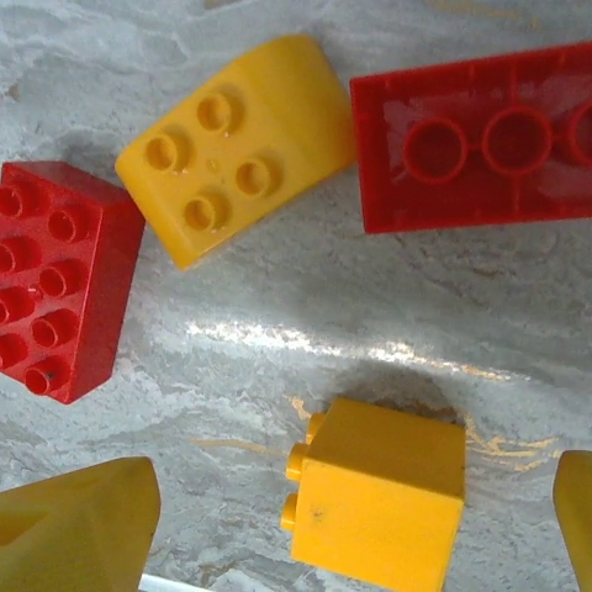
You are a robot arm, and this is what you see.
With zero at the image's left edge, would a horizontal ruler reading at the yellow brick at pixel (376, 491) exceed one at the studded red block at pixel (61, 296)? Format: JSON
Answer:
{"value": "yes"}
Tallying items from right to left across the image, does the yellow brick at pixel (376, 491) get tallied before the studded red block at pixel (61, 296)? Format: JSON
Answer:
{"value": "yes"}
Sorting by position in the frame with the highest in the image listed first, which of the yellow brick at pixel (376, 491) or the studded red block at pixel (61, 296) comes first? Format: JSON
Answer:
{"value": "the studded red block"}
